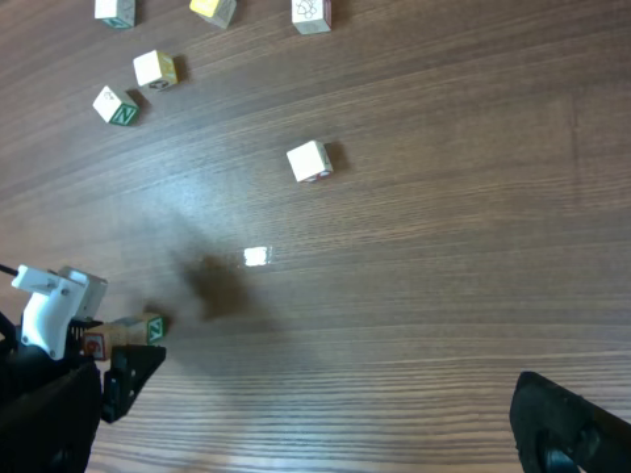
<question>Locate a lone cube and estimate the distance from the camera (mm). Answer n/a if you can't see it.</question>
<answer><309, 160>, 403 mm</answer>
<question>What is the true 3D distance from the point at <128, 160> to the point at <191, 44>?</question>
<answer>154 mm</answer>
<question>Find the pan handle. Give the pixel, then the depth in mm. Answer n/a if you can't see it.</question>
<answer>n/a</answer>
